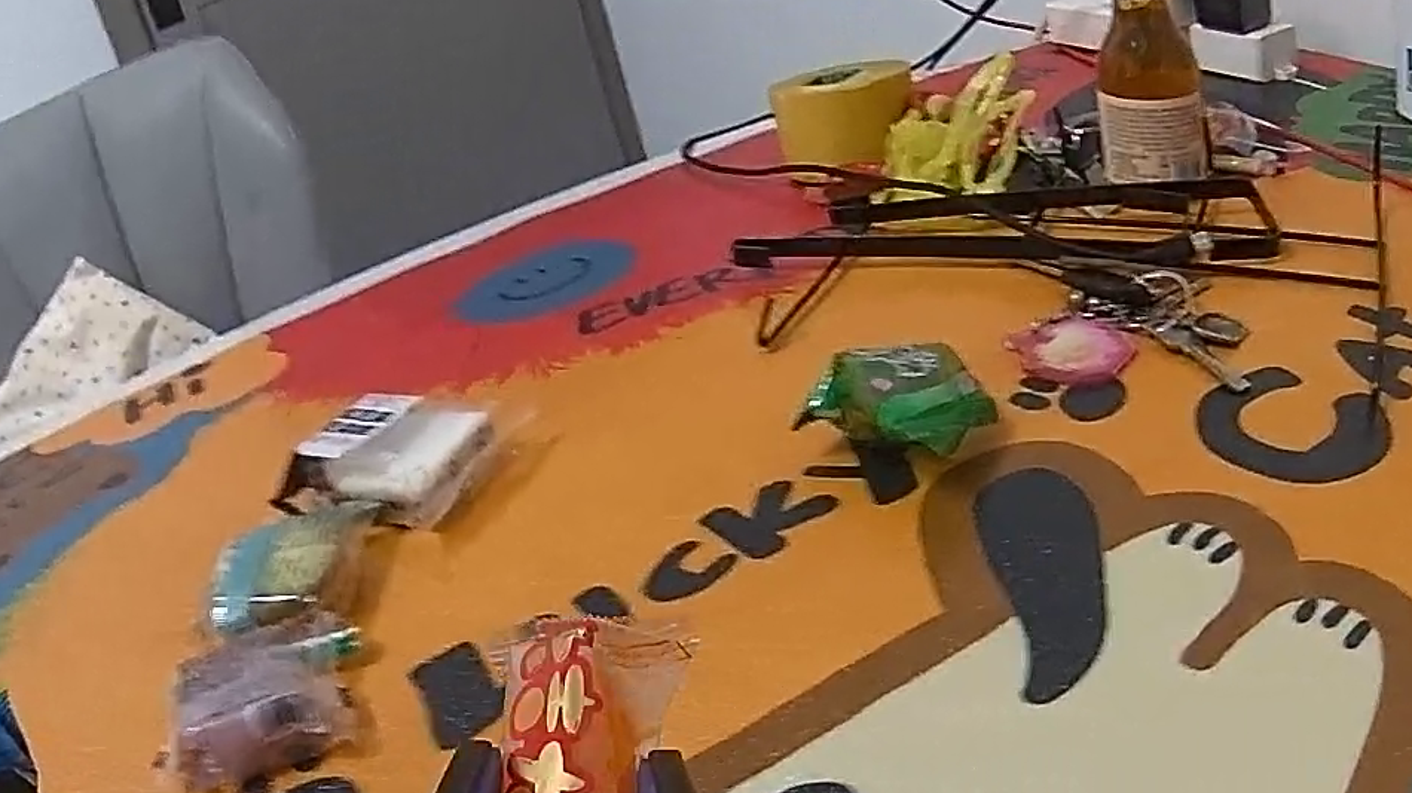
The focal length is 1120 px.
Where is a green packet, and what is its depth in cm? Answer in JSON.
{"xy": [904, 392], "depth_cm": 31.6}
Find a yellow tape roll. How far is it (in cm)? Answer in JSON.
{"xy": [837, 103], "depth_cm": 53.9}
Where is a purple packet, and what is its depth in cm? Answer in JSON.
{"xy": [250, 720], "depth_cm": 29.1}
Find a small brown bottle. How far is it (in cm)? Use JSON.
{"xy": [1149, 80], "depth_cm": 41.7}
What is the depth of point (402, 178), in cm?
203.2
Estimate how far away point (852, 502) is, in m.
0.332
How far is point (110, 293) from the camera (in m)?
1.079
